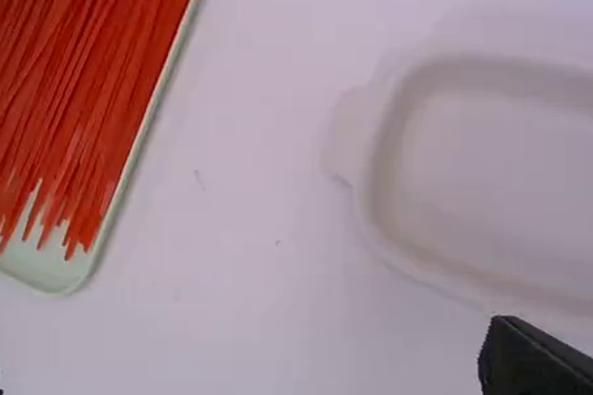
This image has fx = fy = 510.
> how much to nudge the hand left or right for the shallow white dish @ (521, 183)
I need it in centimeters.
right 17.6
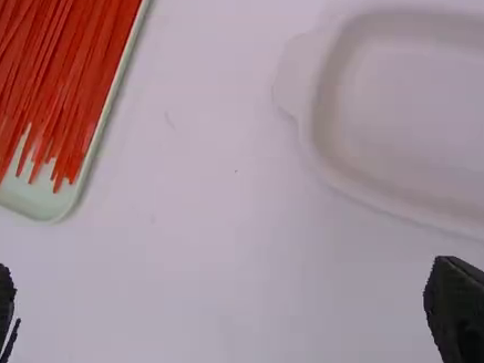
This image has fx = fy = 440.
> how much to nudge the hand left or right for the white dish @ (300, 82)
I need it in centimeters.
right 5.6
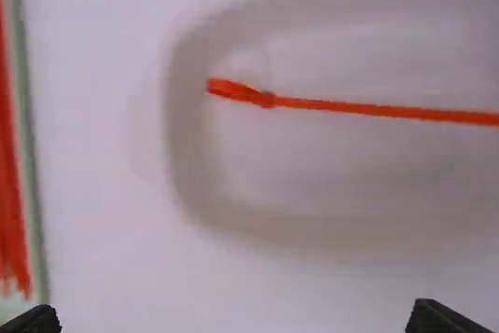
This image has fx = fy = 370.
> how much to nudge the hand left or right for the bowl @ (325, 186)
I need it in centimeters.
right 5.3
